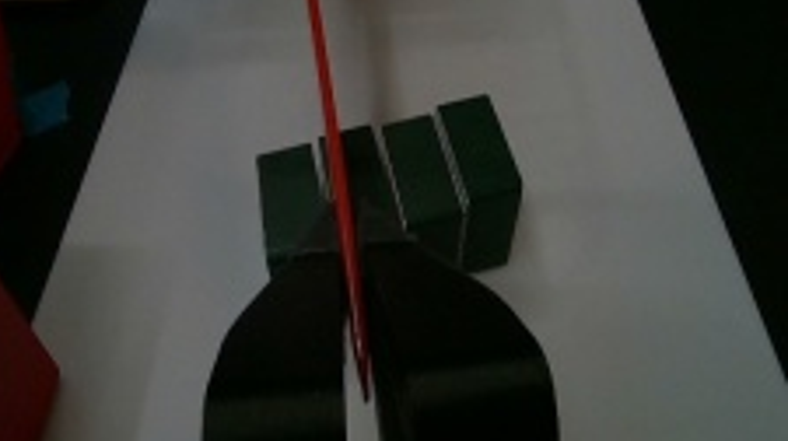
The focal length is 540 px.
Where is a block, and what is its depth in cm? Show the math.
Position in the image: (485, 166)
Endpoints: (460, 186), (519, 176)
Size in the image = √((519 - 460)² + (186 - 176)²) = 60 px
Actual size ≈ 1.9 cm
Distance from the camera = focal length · actual size / size in the image = 540 · 1.9 / 60 = 17.1 cm
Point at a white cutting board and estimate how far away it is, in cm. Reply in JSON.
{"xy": [625, 267], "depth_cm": 18.8}
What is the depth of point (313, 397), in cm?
7.3
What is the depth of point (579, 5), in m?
0.261
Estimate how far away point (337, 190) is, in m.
0.125
